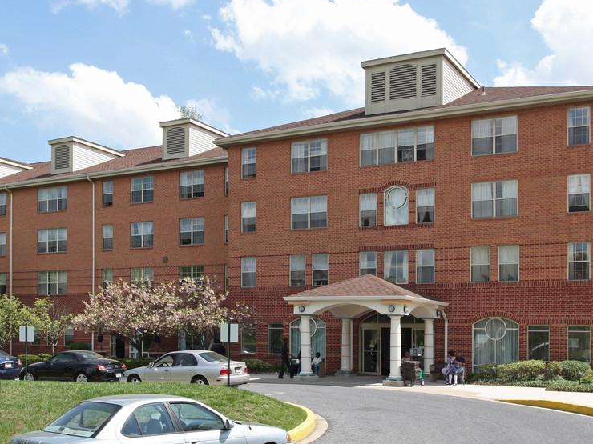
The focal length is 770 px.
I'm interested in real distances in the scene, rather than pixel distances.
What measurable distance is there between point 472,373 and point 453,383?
9.17 feet

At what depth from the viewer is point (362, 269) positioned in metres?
36.0

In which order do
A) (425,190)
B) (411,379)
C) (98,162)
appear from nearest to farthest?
(411,379)
(425,190)
(98,162)

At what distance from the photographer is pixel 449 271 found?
3399 cm

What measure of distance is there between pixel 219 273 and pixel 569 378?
1964 cm

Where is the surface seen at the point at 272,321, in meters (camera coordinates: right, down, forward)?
(-1.18, 4.91, 37.94)

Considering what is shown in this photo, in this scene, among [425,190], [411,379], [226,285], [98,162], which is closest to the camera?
[411,379]

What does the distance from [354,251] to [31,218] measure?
23385 mm

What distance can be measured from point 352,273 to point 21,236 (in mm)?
24256

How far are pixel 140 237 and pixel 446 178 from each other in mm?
19276

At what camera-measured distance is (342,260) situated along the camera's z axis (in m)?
36.6

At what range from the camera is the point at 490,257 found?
3329 centimetres

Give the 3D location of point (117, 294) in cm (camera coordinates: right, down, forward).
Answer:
(-958, 385, 4076)

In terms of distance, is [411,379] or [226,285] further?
[226,285]

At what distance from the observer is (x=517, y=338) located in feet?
106

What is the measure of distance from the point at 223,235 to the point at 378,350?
37.2 feet

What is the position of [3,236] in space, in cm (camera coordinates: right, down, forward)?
(-1928, 94, 4996)

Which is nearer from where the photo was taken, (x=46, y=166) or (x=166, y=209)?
(x=166, y=209)

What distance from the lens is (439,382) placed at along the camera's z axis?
31628 millimetres

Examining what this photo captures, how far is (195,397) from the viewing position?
17.1 m

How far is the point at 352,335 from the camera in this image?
3631cm

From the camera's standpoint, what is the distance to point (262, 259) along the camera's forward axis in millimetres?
38771

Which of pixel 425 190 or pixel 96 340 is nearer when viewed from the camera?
pixel 425 190
